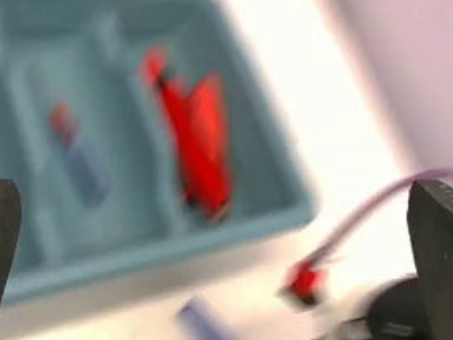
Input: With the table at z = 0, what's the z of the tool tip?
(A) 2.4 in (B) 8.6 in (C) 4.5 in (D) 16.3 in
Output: D
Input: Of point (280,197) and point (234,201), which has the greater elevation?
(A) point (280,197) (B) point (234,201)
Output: A
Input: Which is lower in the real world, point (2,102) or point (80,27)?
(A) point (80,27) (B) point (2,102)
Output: A
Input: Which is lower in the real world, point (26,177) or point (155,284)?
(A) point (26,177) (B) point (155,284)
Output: B
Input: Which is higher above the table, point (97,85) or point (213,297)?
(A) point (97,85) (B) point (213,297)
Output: A
